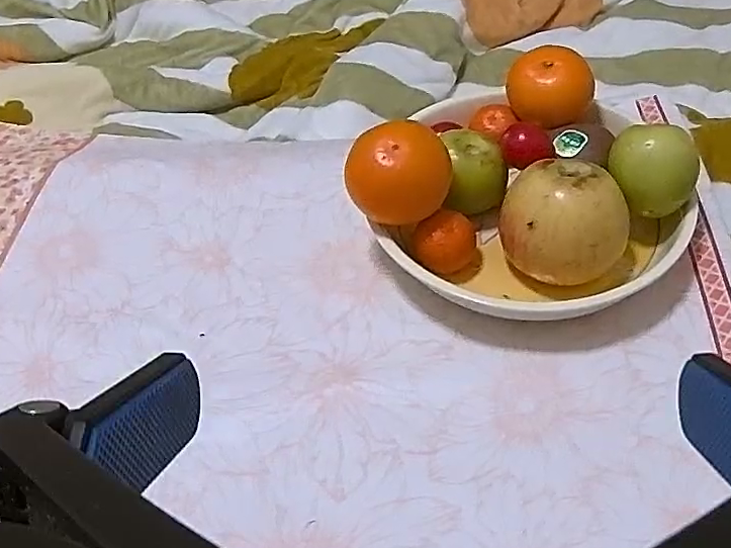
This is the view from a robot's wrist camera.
> Report the point-to-point distance between the green apple at (654,168) and the yellow-brown apple at (564,220). Roughly is fine. Write numbers in words.
seven centimetres
> The cream bowl at (583,304) to the floral cloth at (302,330), how far? Roughly is fine. Write numbers in words.
fifteen centimetres
> What's the actual width across the green apple at (654,168)? Roughly is fine. Write numbers in words.
five centimetres
